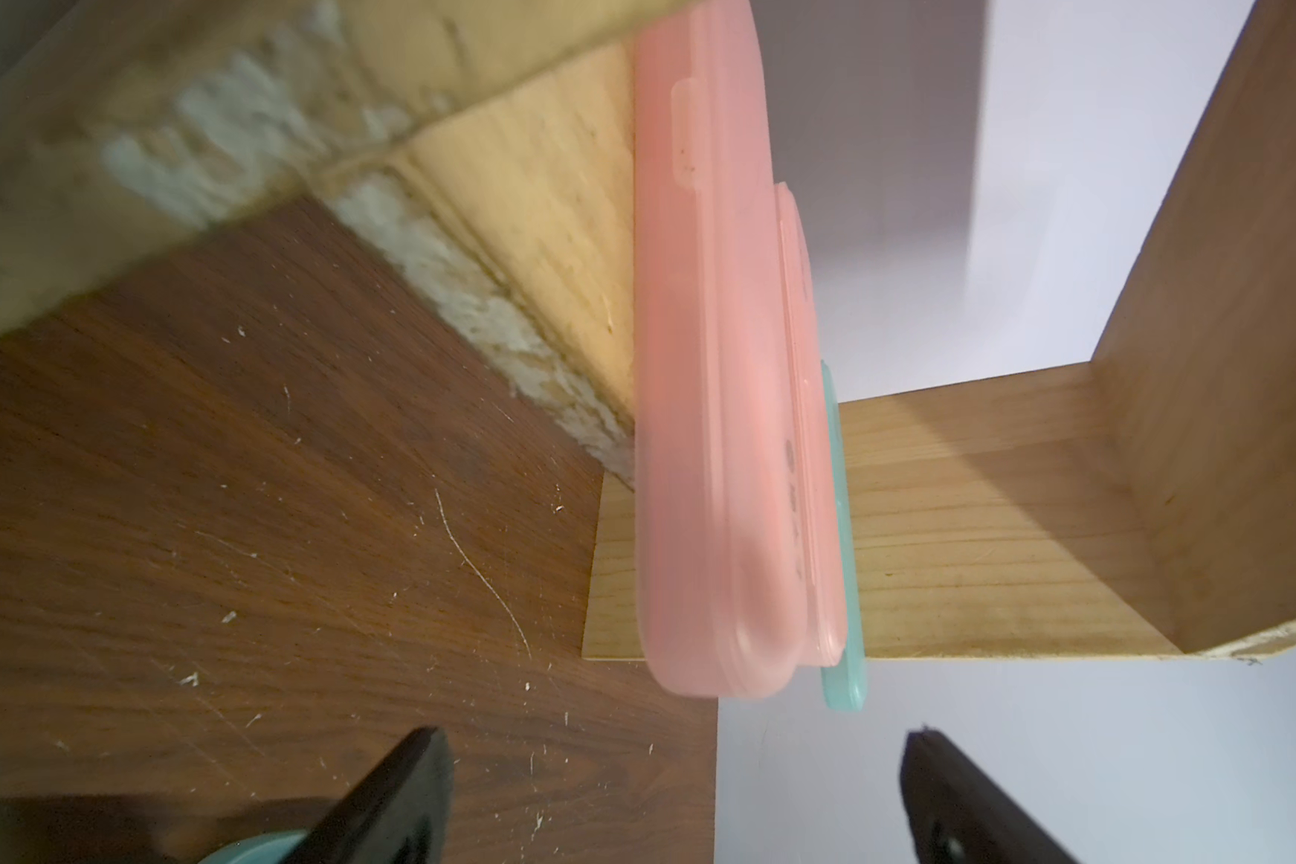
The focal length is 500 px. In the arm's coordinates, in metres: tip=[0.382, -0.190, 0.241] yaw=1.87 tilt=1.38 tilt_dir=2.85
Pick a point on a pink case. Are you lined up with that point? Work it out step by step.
Pink case: pixel (719, 531)
Where the gripper would land, going straight down: (46, 743)
Offset right in the image ≈ -0.018 m (measured parallel to the ground, though from here the point appears right of the landing spot)
Offset up in the image ≈ 0.032 m
Image right, in the arm's axes = (cos(yaw), sin(yaw)) = (cos(1.87), sin(1.87)) = (-0.295, 0.956)
Image up, in the arm's axes = (-sin(yaw), cos(yaw)) = (-0.956, -0.295)
Move = offset right × image right + offset up × image up = -0.018 × (-0.295, 0.956) + 0.032 × (-0.956, -0.295) = (-0.025, -0.027) m
Goal = tip + move = (0.382, -0.190) + (-0.025, -0.027) = (0.357, -0.217) m
Length of the move = √((-0.025)² + (-0.027)²) = 0.037 m
Lined up (within 0.02 m)? 0.037 ≥ 0.02, so no
